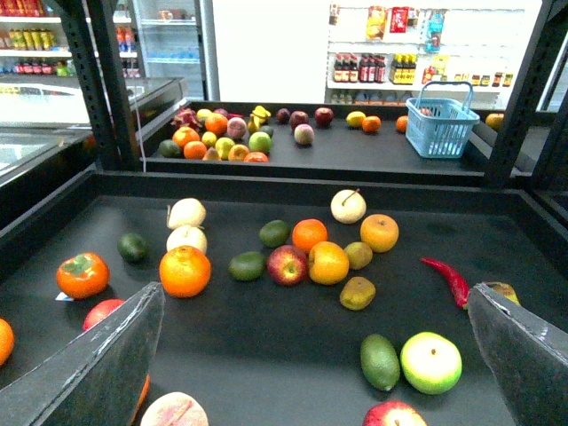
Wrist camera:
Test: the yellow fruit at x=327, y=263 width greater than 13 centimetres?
No
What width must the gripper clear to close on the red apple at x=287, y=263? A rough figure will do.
8 centimetres
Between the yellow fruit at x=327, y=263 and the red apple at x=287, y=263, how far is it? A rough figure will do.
8 centimetres
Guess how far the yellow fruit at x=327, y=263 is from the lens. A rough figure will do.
69 centimetres
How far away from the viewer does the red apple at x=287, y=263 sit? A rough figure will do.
69 centimetres
